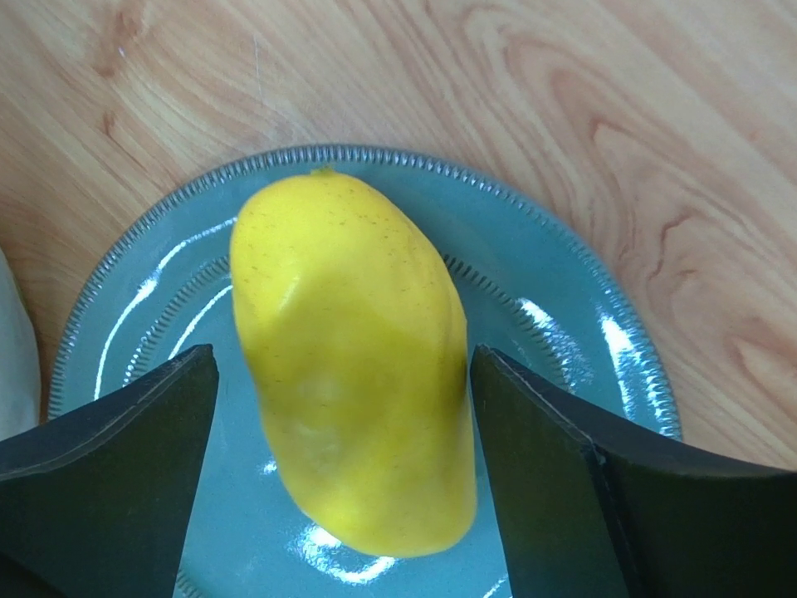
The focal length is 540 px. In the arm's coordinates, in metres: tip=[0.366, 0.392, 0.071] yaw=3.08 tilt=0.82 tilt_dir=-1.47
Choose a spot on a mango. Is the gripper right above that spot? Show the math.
Mango: pixel (348, 312)
Where the gripper would land: (341, 358)
Offset right in the image ≈ 0.004 m
Offset up in the image ≈ 0.013 m
Image right, in the arm's axes = (cos(yaw), sin(yaw)) = (cos(3.08), sin(3.08)) = (-0.998, 0.062)
Image up, in the arm's axes = (-sin(yaw), cos(yaw)) = (-0.062, -0.998)
Move = offset right * image right + offset up * image up = 0.004 * (-0.998, 0.062) + 0.013 * (-0.062, -0.998) = (-0.005, -0.013) m
Goal = tip + move = (0.366, 0.392) + (-0.005, -0.013) = (0.361, 0.379) m
Distance to move = sqrt((-0.005)^2 + (-0.013)^2) = 0.014 m
Lined up (within 0.02 m)? 0.014 < 0.02, so yes
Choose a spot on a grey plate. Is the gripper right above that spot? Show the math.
Grey plate: pixel (547, 308)
Where the gripper would land: (341, 358)
Offset right in the image ≈ 0.060 m
Offset up in the image ≈ 0.012 m
Image right, in the arm's axes = (cos(yaw), sin(yaw)) = (cos(3.08), sin(3.08)) = (-0.998, 0.062)
Image up, in the arm's axes = (-sin(yaw), cos(yaw)) = (-0.062, -0.998)
Move = offset right * image right + offset up * image up = 0.060 * (-0.998, 0.062) + 0.012 * (-0.062, -0.998) = (-0.061, -0.008) m
Goal = tip + move = (0.366, 0.392) + (-0.061, -0.008) = (0.305, 0.384) m
Distance to move = sqrt((-0.061)^2 + (-0.008)^2) = 0.062 m
Lined up (within 0.02 m)? 0.062 >= 0.02, so no
